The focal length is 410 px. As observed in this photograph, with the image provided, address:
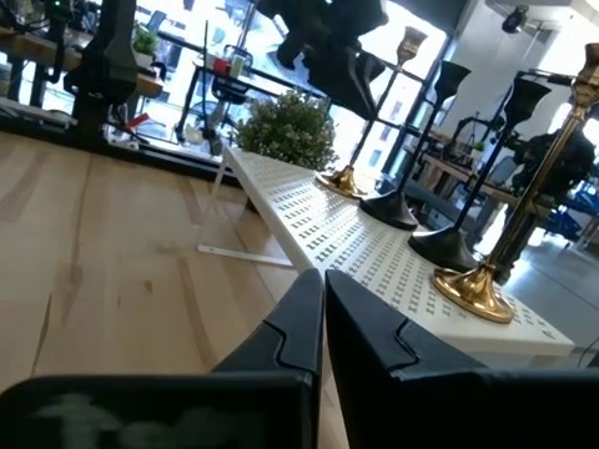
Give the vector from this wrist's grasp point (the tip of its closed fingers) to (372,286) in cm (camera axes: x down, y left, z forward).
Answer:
(2.2, -3.9, 15.8)

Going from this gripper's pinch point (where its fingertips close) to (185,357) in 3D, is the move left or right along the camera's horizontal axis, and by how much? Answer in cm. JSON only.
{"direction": "left", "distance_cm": 10.3}

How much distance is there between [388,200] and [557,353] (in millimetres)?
213

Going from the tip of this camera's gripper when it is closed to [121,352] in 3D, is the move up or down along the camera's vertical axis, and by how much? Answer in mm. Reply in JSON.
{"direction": "down", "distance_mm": 80}

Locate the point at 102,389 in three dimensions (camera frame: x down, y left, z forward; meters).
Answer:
(0.014, 0.017, 0.034)

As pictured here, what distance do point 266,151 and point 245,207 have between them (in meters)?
0.126

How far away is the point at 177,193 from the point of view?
63.6 cm

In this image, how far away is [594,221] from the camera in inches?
139.50

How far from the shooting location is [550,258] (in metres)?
3.681

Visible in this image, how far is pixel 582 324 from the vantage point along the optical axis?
3092 mm

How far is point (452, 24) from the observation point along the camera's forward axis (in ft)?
11.848

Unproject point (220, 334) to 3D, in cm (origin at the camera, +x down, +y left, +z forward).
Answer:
(10.2, 7.4, 37.6)

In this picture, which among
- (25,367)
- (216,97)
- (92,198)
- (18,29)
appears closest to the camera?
(25,367)

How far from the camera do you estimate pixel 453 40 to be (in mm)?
3630

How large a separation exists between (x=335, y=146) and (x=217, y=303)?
0.366 metres

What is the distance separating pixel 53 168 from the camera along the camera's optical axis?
1.789ft

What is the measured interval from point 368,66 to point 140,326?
0.347 metres

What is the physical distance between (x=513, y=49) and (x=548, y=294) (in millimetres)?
2160

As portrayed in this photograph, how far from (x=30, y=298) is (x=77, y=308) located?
0.036 m

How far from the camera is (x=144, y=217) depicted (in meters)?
0.524

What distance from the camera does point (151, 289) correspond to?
39.6cm

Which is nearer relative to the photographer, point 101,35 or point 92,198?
point 92,198

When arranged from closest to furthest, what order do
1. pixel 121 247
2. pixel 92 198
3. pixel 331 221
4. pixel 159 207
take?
1. pixel 331 221
2. pixel 121 247
3. pixel 92 198
4. pixel 159 207

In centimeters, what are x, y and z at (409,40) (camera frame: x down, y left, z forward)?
(-18.9, -11.3, 42.0)

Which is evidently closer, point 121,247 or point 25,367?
point 25,367

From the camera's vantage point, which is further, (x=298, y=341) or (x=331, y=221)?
(x=331, y=221)

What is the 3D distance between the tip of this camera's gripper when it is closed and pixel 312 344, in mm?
43
